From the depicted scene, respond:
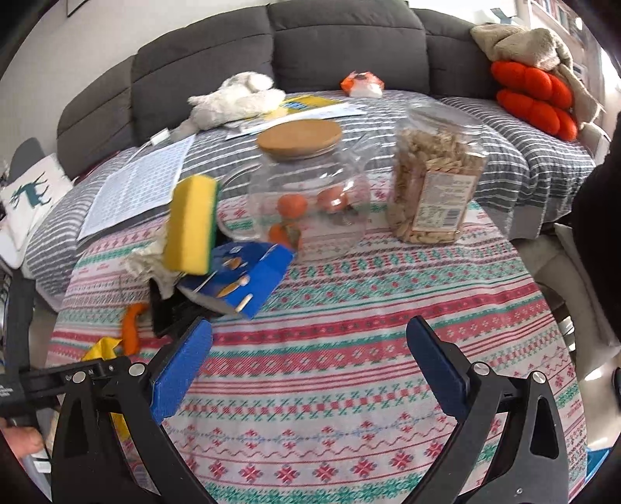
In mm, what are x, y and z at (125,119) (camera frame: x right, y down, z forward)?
(-728, -528, 614)

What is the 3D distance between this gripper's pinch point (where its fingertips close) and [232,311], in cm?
6.6

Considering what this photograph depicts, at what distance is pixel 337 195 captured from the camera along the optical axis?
0.717 ft

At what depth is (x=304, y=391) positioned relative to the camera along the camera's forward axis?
16.8 centimetres

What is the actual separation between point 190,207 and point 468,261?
29.0cm

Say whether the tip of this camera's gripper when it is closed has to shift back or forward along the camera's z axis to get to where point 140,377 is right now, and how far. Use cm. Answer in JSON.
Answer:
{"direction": "back", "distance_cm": 7.2}

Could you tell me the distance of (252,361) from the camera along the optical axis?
0.622 feet

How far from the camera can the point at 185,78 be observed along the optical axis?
0.573 metres

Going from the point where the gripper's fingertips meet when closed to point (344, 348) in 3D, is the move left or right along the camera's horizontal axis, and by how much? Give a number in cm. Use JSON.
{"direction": "right", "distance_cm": 2.7}

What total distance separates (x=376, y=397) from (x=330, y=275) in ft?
0.421

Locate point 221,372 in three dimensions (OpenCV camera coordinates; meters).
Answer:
(-0.079, 0.106, 0.183)

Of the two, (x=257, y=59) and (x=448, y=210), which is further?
(x=257, y=59)

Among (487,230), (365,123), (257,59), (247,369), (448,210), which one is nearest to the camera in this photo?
(247,369)

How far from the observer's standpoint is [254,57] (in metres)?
0.585

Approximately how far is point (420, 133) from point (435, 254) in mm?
133

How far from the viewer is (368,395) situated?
160 millimetres

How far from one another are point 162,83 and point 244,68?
31.8 centimetres

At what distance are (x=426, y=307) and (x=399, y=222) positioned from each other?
10.2 centimetres

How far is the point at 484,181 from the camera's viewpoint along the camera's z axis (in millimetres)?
380

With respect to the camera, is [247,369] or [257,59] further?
[257,59]

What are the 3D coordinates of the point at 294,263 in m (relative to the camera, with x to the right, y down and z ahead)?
(-0.018, 0.010, 0.259)

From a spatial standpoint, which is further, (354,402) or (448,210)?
(448,210)

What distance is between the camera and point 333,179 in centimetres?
21.3

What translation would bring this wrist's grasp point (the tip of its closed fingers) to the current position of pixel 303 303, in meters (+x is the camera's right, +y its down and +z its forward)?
(-0.008, 0.011, 0.096)

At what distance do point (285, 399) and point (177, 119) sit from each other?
873 millimetres

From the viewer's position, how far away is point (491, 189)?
1.281 feet

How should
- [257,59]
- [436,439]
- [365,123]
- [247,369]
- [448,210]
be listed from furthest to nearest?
[257,59]
[365,123]
[448,210]
[247,369]
[436,439]
